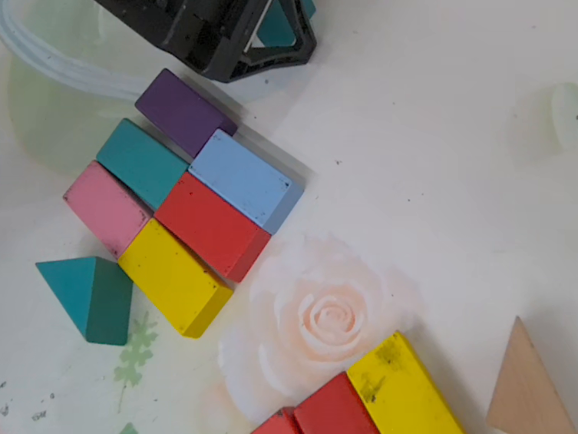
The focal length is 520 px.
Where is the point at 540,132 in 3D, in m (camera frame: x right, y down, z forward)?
(0.127, -0.039, 0.240)

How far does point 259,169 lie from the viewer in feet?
0.922

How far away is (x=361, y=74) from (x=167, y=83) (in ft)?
0.384

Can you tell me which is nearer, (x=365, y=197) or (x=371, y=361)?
(x=371, y=361)

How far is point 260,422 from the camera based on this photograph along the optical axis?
25.9 cm

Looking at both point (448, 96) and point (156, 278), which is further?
point (156, 278)

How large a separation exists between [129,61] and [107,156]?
0.240 ft

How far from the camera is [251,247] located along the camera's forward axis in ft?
0.905

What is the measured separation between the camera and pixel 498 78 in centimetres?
25.6

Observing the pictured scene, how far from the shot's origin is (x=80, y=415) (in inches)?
11.87

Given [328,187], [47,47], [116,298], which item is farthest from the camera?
[47,47]

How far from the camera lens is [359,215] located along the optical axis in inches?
10.51

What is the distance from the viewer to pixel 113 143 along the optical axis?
1.067 ft

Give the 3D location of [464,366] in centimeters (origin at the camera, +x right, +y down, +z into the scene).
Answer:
(8.0, 6.3, 22.6)

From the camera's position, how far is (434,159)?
0.258m

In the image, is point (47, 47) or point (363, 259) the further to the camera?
point (47, 47)

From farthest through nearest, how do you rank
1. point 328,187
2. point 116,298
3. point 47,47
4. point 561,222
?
point 47,47 > point 116,298 > point 328,187 > point 561,222

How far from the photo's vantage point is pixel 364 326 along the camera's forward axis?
0.822 ft

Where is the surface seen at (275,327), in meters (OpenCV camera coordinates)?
(-0.004, 0.052, 0.270)

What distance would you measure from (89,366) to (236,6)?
0.196 meters

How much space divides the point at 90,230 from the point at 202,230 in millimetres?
87

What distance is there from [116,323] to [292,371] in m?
0.101

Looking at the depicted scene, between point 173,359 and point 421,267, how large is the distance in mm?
138
